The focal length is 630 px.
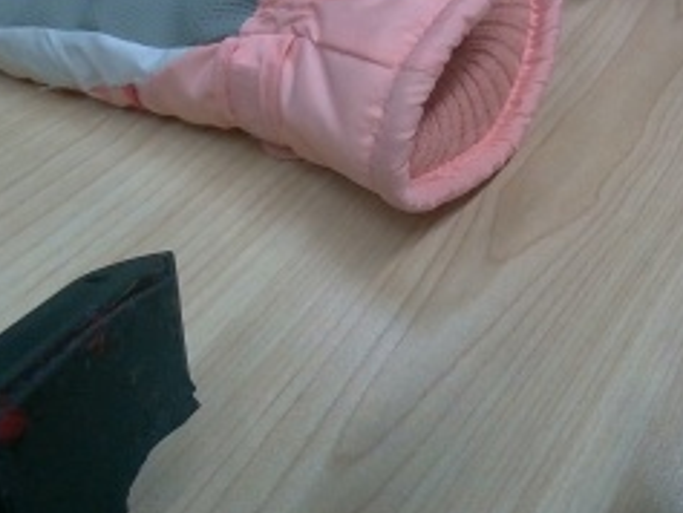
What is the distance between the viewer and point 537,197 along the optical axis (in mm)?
159

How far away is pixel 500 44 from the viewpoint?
0.523ft

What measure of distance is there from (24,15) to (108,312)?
0.549ft

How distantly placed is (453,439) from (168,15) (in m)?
0.136

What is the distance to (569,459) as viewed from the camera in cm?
11.4

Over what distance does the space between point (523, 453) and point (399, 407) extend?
26 millimetres

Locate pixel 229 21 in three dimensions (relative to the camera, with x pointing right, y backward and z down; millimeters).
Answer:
(-28, -167, -61)

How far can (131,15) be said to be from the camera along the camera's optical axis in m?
0.185

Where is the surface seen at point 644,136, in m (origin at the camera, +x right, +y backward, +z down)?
(0.086, -0.168, -0.034)

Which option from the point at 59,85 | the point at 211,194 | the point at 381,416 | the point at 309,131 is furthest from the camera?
the point at 59,85

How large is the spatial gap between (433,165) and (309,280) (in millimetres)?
42

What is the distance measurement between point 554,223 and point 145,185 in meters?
0.111

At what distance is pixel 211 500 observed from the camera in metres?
0.121

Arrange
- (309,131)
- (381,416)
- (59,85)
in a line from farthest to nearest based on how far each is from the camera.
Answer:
(59,85) > (309,131) > (381,416)

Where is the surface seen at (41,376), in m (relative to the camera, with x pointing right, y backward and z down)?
(-0.029, -0.066, 0.012)

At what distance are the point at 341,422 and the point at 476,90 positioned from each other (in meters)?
0.092

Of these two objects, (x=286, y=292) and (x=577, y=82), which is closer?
(x=286, y=292)

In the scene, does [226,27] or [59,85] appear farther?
[59,85]

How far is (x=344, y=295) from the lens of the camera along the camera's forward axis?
0.483 ft

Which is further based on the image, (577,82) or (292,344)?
(577,82)

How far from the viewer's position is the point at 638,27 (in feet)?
0.661

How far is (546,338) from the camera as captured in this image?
0.132 m

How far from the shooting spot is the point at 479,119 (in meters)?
0.162
